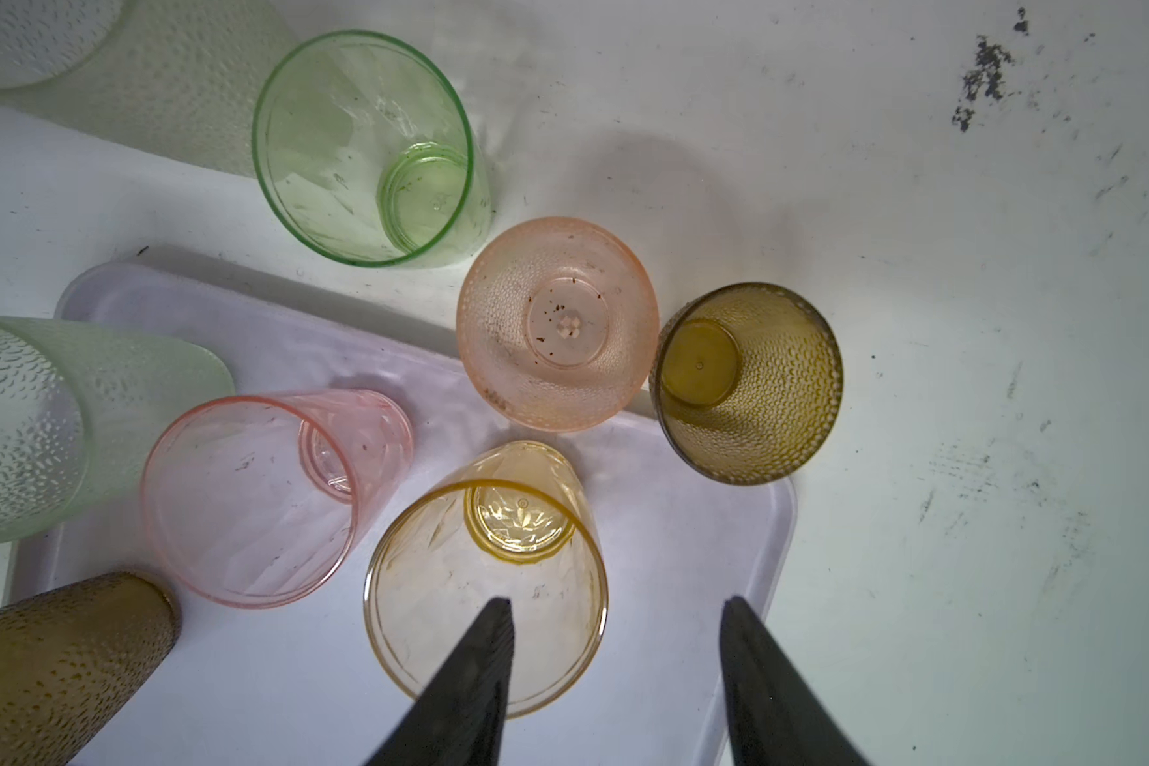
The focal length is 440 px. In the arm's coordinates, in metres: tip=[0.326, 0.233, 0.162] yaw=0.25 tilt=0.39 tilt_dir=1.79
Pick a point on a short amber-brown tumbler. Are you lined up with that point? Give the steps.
Short amber-brown tumbler: at (748, 360)
Where the gripper would land: (610, 442)
Gap right in the image: about 0.073 m
Gap up in the image: about 0.043 m
Image right, in the arm's axes = (cos(yaw), sin(yaw)) = (cos(0.25), sin(0.25)) = (0.969, 0.247)
Image up, in the arm's axes = (-sin(yaw), cos(yaw)) = (-0.247, 0.969)
Move = gap right * image right + gap up * image up = 0.073 * (0.969, 0.247) + 0.043 * (-0.247, 0.969) = (0.060, 0.060) m
Goal = tip + move = (0.326, 0.233) + (0.060, 0.060) = (0.386, 0.293) m
Distance to move = sqrt(0.060^2 + 0.060^2) = 0.085 m
Lined up (within 0.02 m)? 0.085 >= 0.02, so no
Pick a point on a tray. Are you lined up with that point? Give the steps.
Tray: at (270, 688)
Where the gripper would land: (610, 442)
Gap right in the image: about -0.188 m
Gap up in the image: about -0.127 m
Image right, in the arm's axes = (cos(yaw), sin(yaw)) = (cos(0.25), sin(0.25)) = (0.969, 0.247)
Image up, in the arm's axes = (-sin(yaw), cos(yaw)) = (-0.247, 0.969)
Move = gap right * image right + gap up * image up = -0.188 * (0.969, 0.247) + (-0.127) * (-0.247, 0.969) = (-0.151, -0.169) m
Goal = tip + move = (0.326, 0.233) + (-0.151, -0.169) = (0.175, 0.064) m
Distance to move = sqrt((-0.151)^2 + (-0.169)^2) = 0.227 m
Lined up (within 0.02 m)? 0.227 >= 0.02, so no
